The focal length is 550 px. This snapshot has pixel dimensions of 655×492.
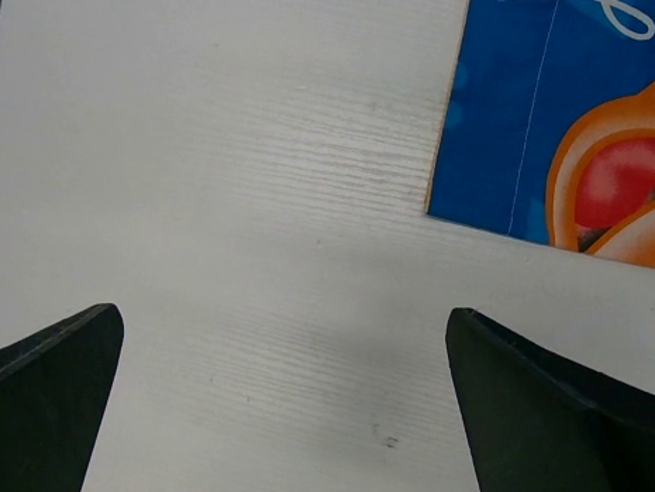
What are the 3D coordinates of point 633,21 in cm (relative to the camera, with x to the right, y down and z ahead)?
(15.6, -11.4, 28.6)

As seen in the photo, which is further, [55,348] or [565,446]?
[55,348]

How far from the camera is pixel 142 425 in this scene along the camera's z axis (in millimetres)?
327

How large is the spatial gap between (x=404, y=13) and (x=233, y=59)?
0.098m

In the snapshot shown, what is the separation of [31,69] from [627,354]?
0.379m

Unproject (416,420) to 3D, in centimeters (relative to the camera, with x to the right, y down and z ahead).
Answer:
(4.9, 9.8, 30.8)

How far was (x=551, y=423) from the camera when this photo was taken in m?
0.088

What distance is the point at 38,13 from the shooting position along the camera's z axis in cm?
32.8

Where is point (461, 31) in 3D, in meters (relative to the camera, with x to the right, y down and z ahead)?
(0.071, -0.114, 0.297)

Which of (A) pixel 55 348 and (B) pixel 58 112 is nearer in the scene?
(A) pixel 55 348

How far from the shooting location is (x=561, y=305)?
0.296 meters

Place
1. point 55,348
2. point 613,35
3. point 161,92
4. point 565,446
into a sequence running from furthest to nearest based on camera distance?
point 161,92, point 613,35, point 55,348, point 565,446

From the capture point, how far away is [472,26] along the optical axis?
11.64 inches

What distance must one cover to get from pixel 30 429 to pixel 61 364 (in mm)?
16

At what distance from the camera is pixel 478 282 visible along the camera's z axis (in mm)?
301

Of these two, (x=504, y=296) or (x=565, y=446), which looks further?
(x=504, y=296)

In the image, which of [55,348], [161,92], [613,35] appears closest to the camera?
[55,348]

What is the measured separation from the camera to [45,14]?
1.073 ft

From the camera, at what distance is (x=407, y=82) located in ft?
0.990

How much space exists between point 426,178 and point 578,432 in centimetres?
23.2

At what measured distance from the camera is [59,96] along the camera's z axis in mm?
327

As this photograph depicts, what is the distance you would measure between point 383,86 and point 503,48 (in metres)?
0.065

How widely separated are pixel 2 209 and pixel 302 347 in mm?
207
